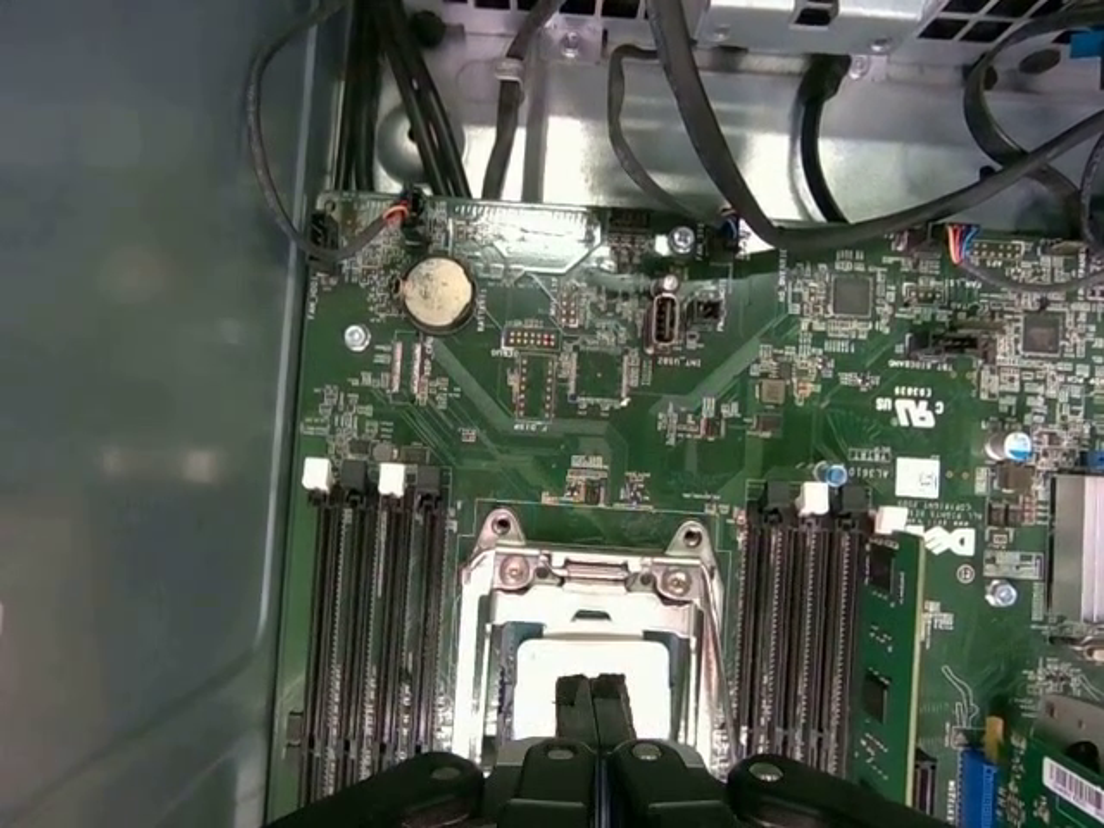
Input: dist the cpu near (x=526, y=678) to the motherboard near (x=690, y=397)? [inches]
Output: 3.7 inches.
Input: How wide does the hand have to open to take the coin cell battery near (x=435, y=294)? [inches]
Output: 0.9 inches.
